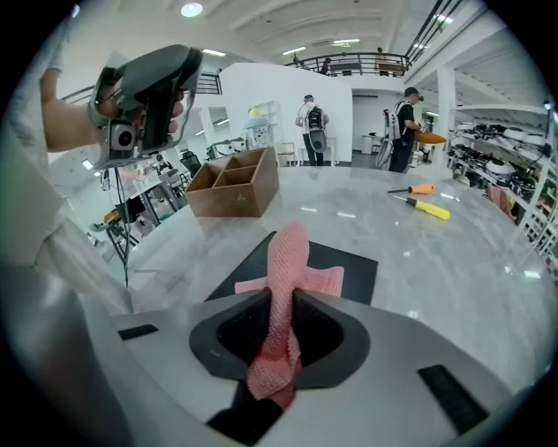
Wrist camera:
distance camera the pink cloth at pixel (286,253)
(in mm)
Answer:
About 106 millimetres
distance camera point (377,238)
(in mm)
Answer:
About 171 millimetres
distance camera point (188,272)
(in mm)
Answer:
About 179 millimetres
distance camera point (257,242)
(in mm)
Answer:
About 212 millimetres
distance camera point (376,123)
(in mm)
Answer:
About 3271 millimetres
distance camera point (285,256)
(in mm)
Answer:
About 105 millimetres
